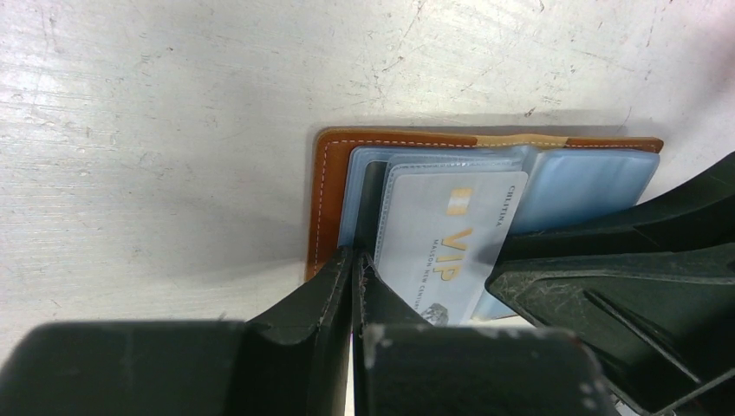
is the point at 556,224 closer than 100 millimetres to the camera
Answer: No
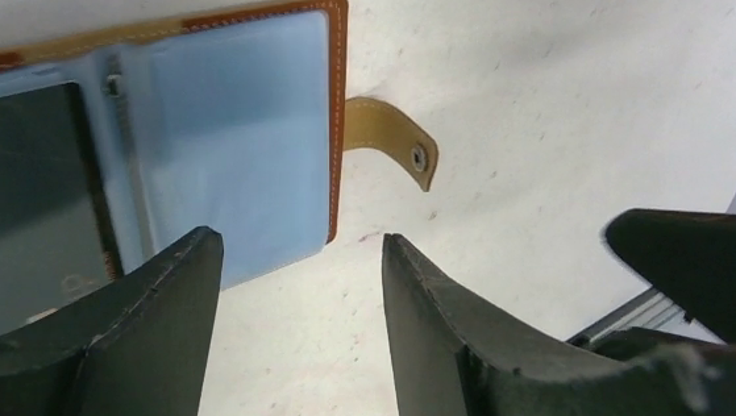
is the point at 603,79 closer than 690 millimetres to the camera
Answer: Yes
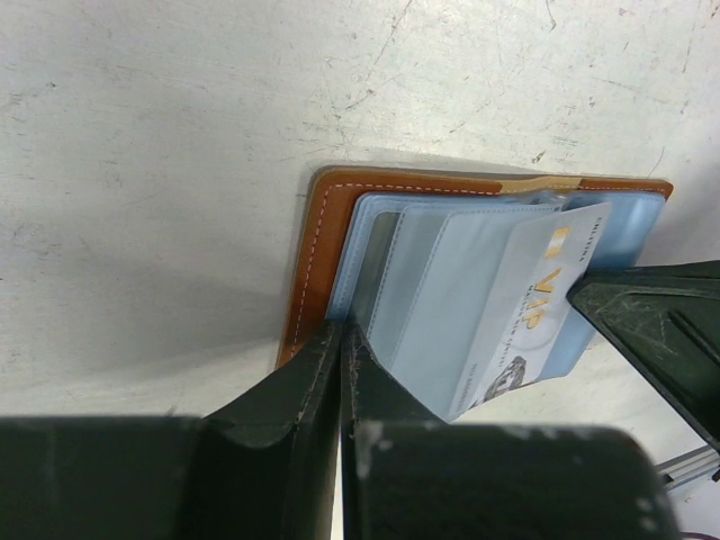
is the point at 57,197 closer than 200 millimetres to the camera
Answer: Yes
